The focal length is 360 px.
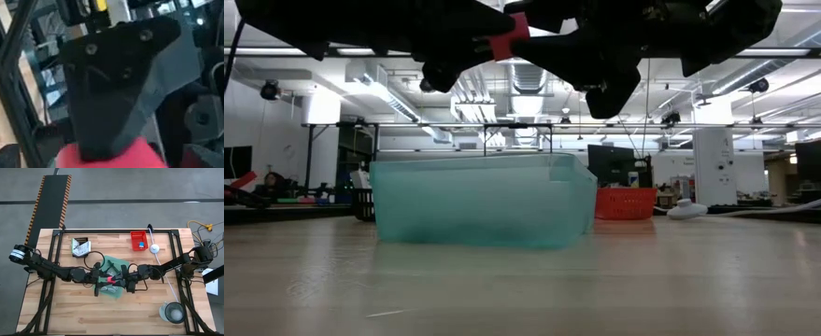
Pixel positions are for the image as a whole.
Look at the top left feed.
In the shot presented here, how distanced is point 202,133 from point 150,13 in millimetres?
65

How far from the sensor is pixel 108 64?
0.492ft

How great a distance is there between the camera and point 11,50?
51.1cm

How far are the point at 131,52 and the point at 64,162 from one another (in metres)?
0.060

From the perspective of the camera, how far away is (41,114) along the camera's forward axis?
60.3 centimetres

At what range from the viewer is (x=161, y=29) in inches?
5.98

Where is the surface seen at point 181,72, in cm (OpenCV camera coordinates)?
(2.8, -0.5, 15.1)

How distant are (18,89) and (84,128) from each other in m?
0.438

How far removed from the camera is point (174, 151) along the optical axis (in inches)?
7.25

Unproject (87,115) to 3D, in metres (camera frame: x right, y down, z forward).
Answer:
(-0.008, 0.010, 0.118)

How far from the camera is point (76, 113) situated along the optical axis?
12.0cm

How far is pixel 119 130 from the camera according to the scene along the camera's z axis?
0.352 ft

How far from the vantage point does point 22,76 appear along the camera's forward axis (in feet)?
1.933

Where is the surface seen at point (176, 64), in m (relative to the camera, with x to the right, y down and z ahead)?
(0.026, -0.008, 0.149)

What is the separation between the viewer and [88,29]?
0.176 m
